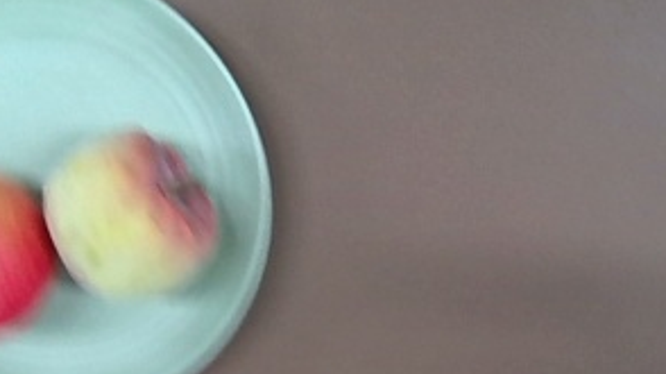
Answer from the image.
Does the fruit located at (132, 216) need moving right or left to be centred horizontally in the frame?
Right
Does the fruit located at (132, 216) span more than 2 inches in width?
Yes
